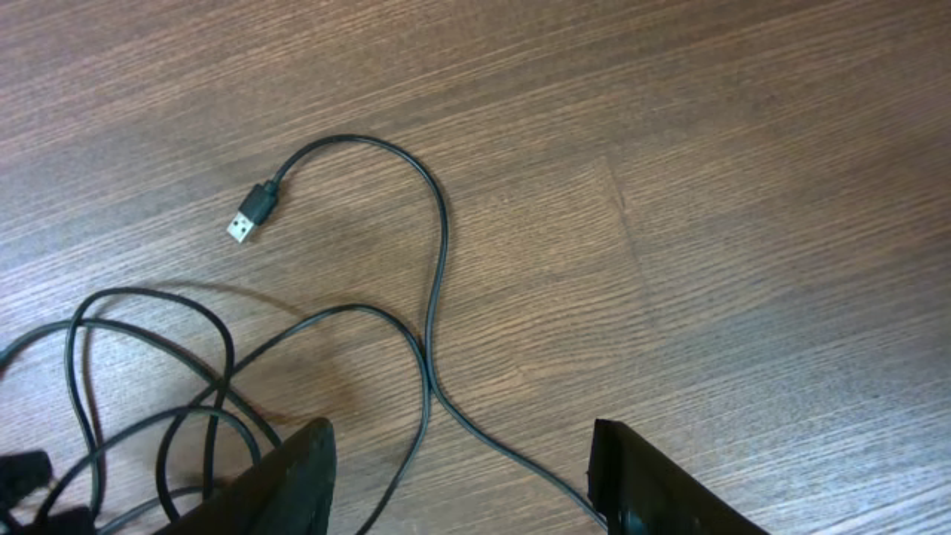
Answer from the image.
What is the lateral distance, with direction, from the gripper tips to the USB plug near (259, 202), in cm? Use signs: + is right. -10.7
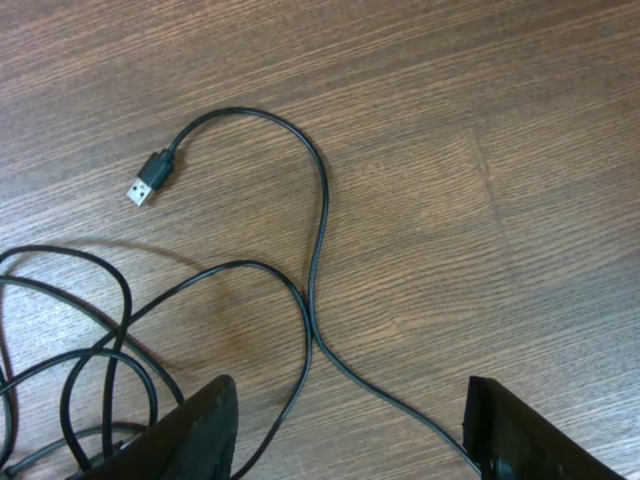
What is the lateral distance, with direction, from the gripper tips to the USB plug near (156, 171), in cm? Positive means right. -11.2
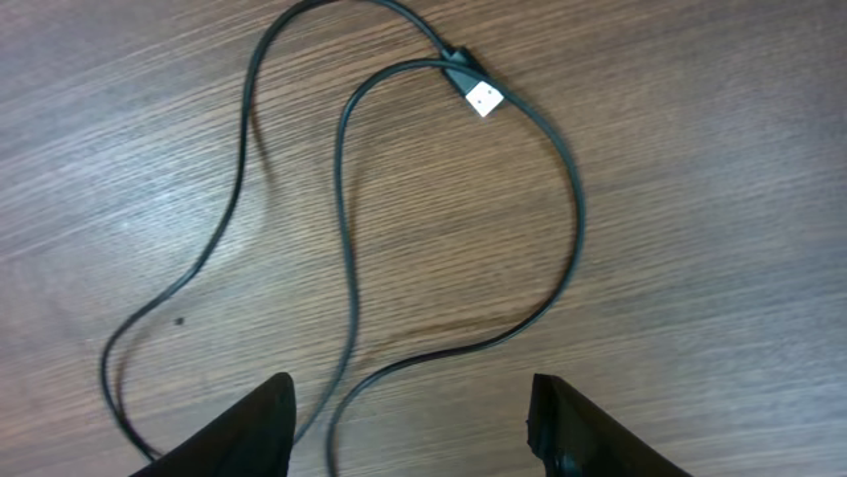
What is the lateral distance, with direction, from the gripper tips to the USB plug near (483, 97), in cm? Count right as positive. +2.8
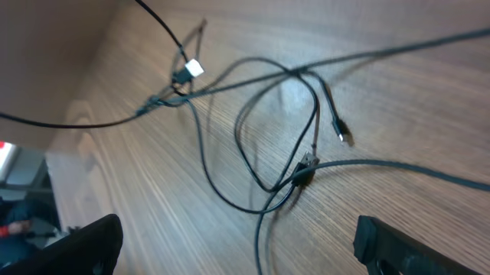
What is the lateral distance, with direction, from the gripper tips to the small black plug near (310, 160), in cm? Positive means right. +6.5
